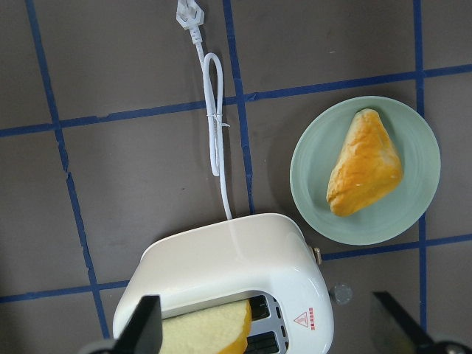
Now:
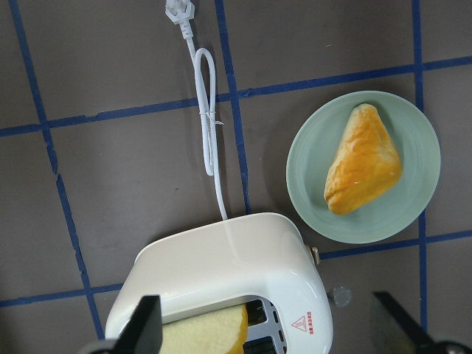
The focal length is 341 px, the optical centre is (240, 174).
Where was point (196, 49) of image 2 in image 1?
[205, 53]
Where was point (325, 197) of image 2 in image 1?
[327, 198]
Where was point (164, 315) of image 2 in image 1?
[169, 309]
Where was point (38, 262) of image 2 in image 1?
[47, 258]
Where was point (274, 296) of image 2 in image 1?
[277, 291]
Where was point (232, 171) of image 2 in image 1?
[237, 172]
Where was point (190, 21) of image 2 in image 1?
[200, 26]
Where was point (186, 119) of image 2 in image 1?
[193, 120]
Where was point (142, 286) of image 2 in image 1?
[148, 282]
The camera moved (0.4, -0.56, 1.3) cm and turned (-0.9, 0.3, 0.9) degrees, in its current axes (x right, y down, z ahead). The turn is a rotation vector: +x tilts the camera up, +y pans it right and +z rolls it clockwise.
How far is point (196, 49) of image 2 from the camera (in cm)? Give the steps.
In image 1: (205, 53)
Lens distortion: small
With the camera's turn undone = (205, 53) rotated by (0.9, -0.3, -0.9) degrees = (201, 47)
Parallax in x = 201 - 196 = 5 px, too small to triangulate
Depth ≈ 42.1 cm
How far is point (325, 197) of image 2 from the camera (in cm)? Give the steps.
In image 1: (327, 198)
Lens distortion: small
With the camera's turn undone = (327, 198) rotated by (0.9, -0.3, -0.9) degrees = (325, 191)
Parallax in y = 191 - 197 = -6 px, too small to triangulate
Depth ≈ 44.3 cm
